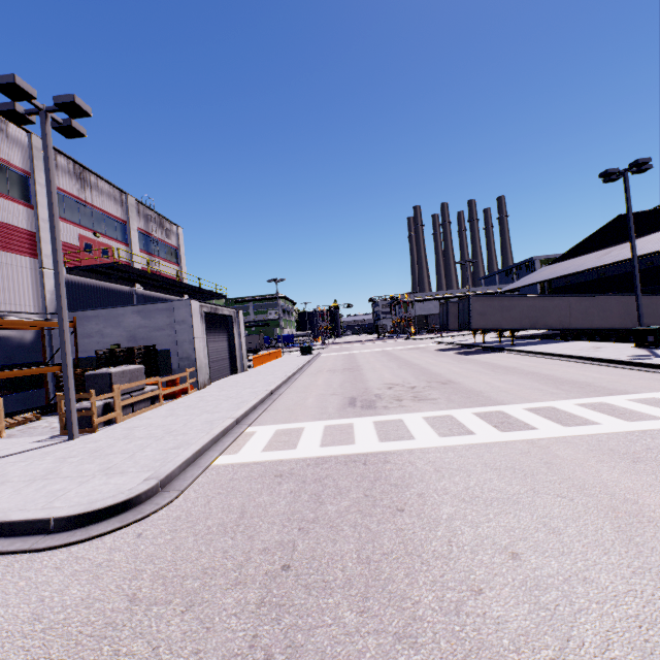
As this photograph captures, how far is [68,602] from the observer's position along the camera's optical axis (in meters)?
3.59

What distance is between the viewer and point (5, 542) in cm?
479

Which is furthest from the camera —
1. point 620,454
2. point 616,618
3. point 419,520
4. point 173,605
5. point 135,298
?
point 135,298

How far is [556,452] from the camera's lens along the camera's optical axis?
6.22 m

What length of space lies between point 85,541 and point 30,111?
12.0 m

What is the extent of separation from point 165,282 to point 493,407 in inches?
935

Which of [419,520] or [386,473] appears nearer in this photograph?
[419,520]

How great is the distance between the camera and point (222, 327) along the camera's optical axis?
23234 millimetres

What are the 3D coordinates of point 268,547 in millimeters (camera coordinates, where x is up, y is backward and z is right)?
(-2775, -4219, -784)

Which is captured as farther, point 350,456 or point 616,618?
point 350,456

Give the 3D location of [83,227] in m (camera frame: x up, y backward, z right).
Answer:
(6.66, -21.42, -16.03)

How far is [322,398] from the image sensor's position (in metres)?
13.6

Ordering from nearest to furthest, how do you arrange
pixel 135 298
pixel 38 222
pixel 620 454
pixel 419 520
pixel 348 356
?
pixel 419 520 → pixel 620 454 → pixel 38 222 → pixel 135 298 → pixel 348 356

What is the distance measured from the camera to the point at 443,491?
17.0 feet

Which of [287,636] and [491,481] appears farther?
[491,481]

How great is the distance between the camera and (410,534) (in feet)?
13.7

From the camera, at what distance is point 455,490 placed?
5180 millimetres

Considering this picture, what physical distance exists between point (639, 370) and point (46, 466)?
19.3 meters

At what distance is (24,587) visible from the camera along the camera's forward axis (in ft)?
12.8

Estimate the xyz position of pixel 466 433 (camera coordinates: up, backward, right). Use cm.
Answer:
(-242, -771, 319)

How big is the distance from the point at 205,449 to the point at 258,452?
1.32 metres

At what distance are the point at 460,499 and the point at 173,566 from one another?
395 cm

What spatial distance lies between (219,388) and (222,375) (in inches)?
188
